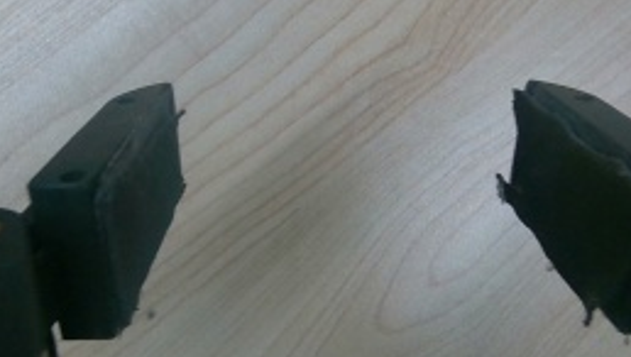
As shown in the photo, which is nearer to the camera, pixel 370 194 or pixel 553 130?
pixel 553 130

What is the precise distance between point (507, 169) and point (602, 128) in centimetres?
9.2

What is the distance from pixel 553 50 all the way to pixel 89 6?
0.15m

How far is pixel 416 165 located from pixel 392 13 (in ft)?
0.17

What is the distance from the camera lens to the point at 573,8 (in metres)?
0.18

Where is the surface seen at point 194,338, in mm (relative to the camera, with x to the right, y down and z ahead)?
(-37, 48, 165)

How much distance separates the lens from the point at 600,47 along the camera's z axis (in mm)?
179

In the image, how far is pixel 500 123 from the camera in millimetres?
175

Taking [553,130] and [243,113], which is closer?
[553,130]

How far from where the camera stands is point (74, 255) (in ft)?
0.24

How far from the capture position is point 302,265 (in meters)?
0.17

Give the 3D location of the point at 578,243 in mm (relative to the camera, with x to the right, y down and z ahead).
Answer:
(43, 11, 88)

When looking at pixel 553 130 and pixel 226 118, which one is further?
pixel 226 118

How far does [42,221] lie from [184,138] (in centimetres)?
9.6

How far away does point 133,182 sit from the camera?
0.267 ft

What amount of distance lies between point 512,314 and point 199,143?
0.11 metres

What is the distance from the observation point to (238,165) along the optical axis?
0.17 metres

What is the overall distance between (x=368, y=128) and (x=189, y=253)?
6.8cm

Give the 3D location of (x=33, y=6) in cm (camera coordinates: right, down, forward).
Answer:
(-8.9, -5.5, 16.3)

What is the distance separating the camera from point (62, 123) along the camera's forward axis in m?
0.16

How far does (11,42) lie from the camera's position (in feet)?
0.53
